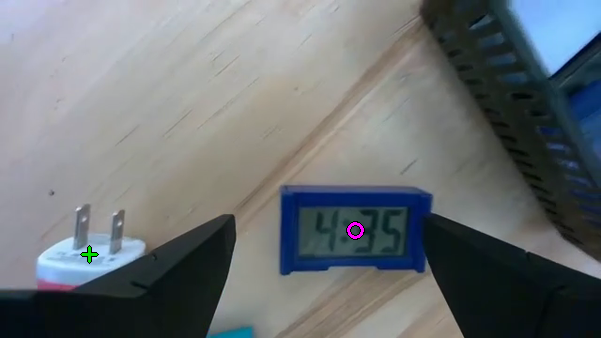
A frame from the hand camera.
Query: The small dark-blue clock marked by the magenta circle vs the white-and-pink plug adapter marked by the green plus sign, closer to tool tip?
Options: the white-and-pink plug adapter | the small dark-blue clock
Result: the small dark-blue clock
